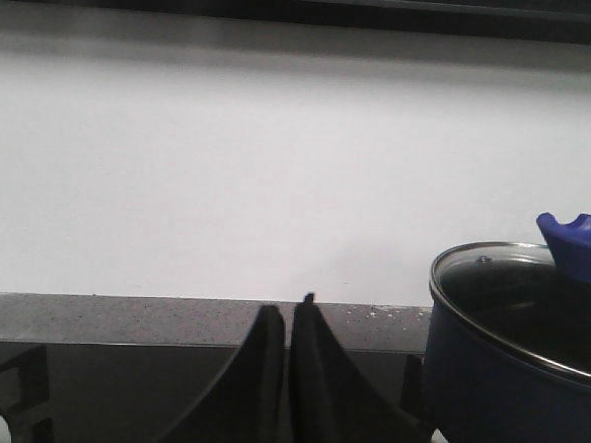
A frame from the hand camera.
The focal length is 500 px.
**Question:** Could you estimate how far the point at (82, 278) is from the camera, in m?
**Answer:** 0.561 m

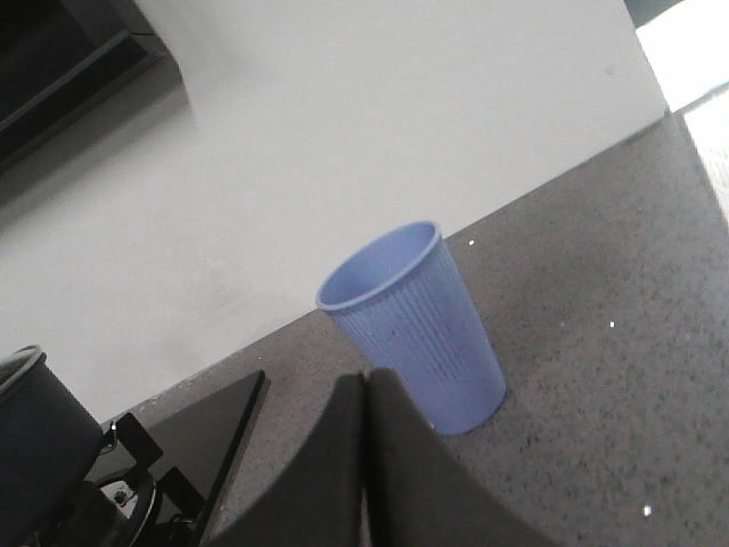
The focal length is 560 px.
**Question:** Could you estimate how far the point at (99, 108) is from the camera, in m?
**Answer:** 0.567 m

